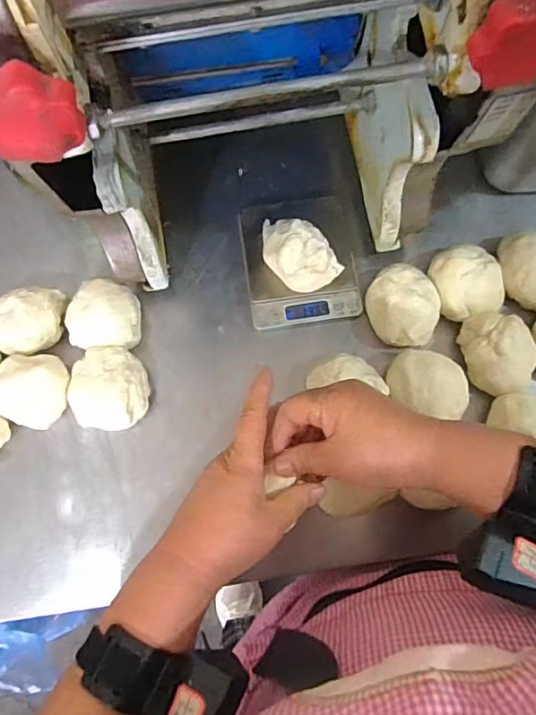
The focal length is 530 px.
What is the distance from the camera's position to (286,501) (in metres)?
0.37

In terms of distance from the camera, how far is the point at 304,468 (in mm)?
375

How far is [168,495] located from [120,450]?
0.06 meters

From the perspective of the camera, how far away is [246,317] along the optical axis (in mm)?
515

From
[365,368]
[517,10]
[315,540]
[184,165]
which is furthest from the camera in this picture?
[315,540]

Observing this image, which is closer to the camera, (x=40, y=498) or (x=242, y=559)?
(x=242, y=559)

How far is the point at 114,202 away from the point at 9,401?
0.22 meters

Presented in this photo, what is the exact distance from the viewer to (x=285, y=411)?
14.87 inches

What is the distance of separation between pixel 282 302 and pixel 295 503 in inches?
7.96

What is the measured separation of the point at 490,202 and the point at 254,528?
406mm

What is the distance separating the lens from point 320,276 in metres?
0.47

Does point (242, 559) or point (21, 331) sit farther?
point (21, 331)

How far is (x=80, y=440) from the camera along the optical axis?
0.49m

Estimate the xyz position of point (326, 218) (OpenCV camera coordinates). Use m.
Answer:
(0.057, -0.136, 0.519)

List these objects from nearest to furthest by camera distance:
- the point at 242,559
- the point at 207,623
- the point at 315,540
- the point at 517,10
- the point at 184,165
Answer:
1. the point at 517,10
2. the point at 242,559
3. the point at 184,165
4. the point at 315,540
5. the point at 207,623

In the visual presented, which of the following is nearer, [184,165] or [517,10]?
[517,10]

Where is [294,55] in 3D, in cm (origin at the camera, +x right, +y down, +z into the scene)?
(2.1, -23.5, 41.3)

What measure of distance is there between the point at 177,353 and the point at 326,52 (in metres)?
0.28

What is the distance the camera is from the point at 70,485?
1.596 feet

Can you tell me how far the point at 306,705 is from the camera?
0.25 metres

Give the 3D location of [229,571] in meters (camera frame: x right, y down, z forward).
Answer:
(-0.025, 0.137, 0.340)

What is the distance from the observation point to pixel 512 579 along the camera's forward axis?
291 millimetres

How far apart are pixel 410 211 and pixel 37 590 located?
464mm
